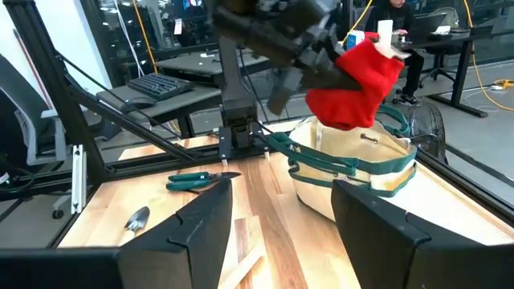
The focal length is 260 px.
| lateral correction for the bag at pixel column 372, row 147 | right |
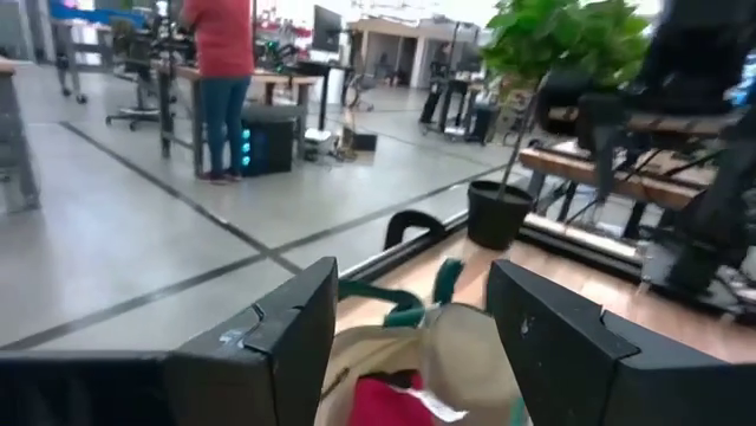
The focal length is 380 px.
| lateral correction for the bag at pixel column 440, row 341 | right |
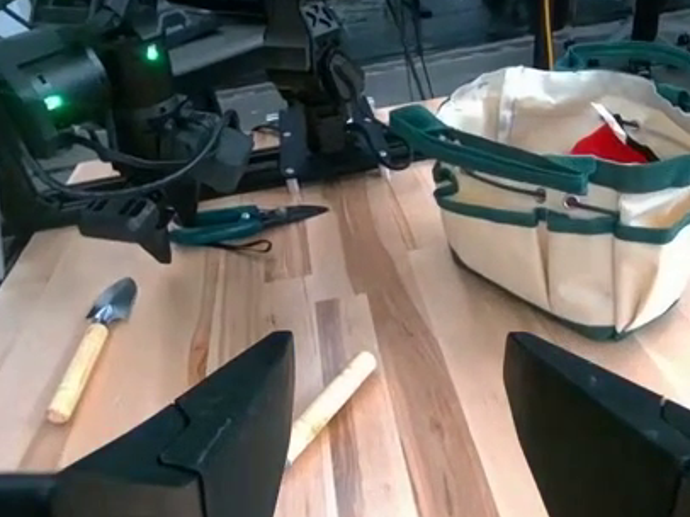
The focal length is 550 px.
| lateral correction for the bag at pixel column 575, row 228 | right |
